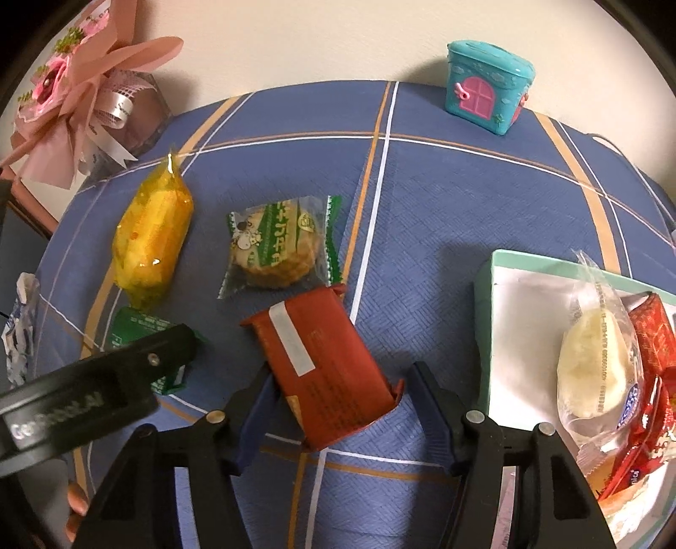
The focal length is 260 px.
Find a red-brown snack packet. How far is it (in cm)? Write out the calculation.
Location: (334, 387)
Edges: (280, 386), (363, 342)
Span in pixels = √((363 - 280)² + (386 - 342)²) = 94 px
Real span ≈ 3.8 cm
Depth = focal length · real span / span in pixels = 260 · 3.8 / 94 = 10.5 cm
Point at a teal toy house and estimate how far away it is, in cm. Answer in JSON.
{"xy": [470, 94], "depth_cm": 16.5}
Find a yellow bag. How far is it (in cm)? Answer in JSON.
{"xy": [151, 231], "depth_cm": 12.9}
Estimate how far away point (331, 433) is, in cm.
9.2
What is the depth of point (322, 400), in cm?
9.5
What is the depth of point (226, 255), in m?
0.157
